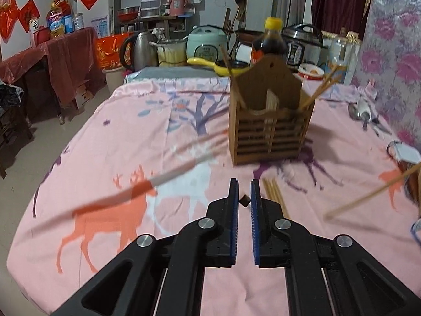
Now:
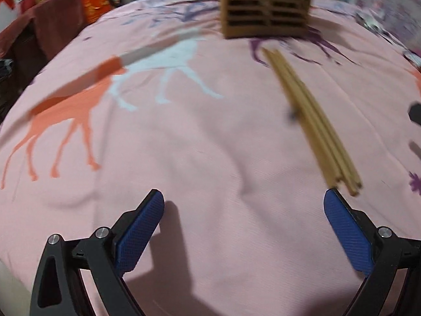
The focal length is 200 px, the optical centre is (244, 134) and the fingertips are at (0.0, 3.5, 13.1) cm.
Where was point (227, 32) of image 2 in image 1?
[236, 159]
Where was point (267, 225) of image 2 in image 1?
[258, 313]
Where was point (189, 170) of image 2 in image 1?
[217, 286]
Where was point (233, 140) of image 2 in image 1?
[241, 267]
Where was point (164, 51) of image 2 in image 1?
[185, 175]
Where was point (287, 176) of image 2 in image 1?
[271, 289]
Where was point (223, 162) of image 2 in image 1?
[236, 282]
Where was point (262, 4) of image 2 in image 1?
[265, 137]
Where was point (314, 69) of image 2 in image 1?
[300, 199]
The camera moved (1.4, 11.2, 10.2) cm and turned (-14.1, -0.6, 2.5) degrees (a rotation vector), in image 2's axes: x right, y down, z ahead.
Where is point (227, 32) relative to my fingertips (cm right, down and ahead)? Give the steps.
Match in image 1: (236, 159)
Lens distortion: too large to triangulate
Depth ≈ 27.7 cm
Right of the camera ≈ -2.6 cm
Down from the camera ≈ -15.8 cm
From the fingertips = (right, down, depth) - fingertips = (-2.6, -15.8, 27.7) - (0.0, 3.5, 13.1) = (-2.6, -19.3, 14.6) cm
If I closed now, would that point be between the fingertips? no
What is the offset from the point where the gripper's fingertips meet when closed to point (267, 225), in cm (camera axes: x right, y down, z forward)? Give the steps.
Match in image 1: (258, 313)
Lens distortion: too large to triangulate
Depth ≈ 11.1 cm
Right of the camera ≈ 1.4 cm
Down from the camera ≈ 5.4 cm
From the fingertips = (right, down, depth) - fingertips = (1.4, 5.4, 11.1) - (0.0, 3.5, 13.1) = (1.4, 1.9, -2.0) cm
If I closed now, would that point be between the fingertips? maybe
